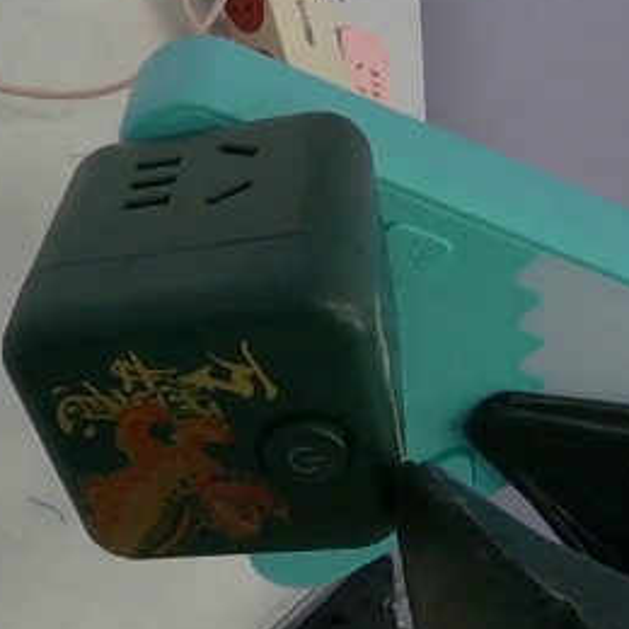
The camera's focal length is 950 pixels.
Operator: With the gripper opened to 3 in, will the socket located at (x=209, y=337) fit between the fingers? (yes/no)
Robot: yes
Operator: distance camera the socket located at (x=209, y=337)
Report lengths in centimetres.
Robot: 13.0 cm
